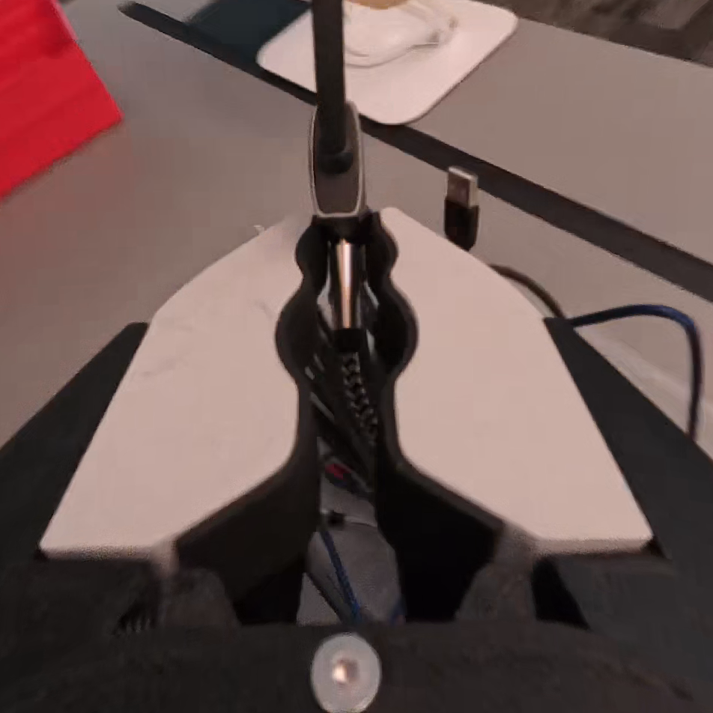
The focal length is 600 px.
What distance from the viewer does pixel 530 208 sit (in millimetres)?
402

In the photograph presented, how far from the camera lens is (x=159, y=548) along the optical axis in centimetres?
6.8

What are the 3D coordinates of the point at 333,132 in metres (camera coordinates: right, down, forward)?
(-0.004, -0.040, 0.100)

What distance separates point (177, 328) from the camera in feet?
0.310

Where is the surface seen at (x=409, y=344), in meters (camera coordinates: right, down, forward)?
(0.008, -0.003, 0.092)

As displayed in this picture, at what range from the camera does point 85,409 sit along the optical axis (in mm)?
82

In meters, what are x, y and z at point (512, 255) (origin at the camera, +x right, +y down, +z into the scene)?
(0.102, -0.071, 0.389)

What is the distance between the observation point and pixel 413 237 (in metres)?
0.113

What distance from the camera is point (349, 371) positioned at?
135 mm

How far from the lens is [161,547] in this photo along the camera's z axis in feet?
0.224

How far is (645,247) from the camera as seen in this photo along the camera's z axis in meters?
0.363

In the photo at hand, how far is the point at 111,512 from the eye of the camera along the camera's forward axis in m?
0.071
